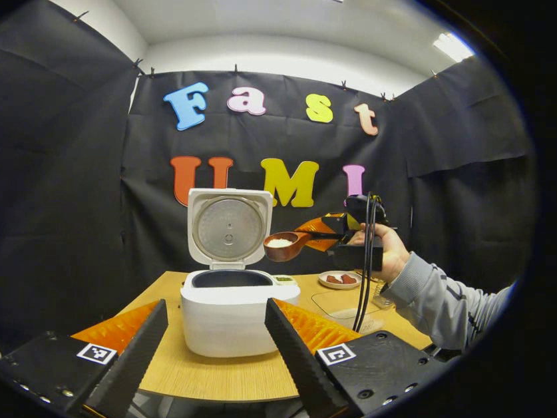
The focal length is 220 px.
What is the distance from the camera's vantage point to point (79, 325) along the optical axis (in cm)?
43.8

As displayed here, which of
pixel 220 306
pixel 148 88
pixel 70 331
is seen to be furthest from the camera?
pixel 148 88

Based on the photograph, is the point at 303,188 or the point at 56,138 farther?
the point at 303,188

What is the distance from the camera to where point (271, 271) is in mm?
1076

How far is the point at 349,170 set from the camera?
46.82 inches

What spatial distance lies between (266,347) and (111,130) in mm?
1091

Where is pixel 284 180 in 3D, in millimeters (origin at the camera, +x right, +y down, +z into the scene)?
(34, -168, 1090)

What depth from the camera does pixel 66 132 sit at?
427 millimetres

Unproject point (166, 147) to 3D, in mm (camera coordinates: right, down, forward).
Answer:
(-540, -356, 908)

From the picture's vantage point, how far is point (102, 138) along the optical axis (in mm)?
634

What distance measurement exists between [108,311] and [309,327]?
105.5 centimetres

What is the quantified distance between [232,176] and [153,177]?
396 mm

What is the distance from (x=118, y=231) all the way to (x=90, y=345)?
990 mm

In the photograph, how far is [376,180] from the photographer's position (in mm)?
1215

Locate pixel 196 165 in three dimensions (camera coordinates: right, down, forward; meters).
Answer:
(-0.390, -0.245, 0.957)

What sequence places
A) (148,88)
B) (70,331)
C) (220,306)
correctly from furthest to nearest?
1. (148,88)
2. (70,331)
3. (220,306)

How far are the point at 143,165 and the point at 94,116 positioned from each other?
0.380 metres

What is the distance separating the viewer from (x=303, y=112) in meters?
1.117

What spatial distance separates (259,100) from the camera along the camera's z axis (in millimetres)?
1053

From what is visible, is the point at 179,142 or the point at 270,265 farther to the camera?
the point at 270,265

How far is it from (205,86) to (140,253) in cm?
109.6

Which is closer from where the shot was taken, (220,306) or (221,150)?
(220,306)

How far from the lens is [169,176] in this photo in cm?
91.5
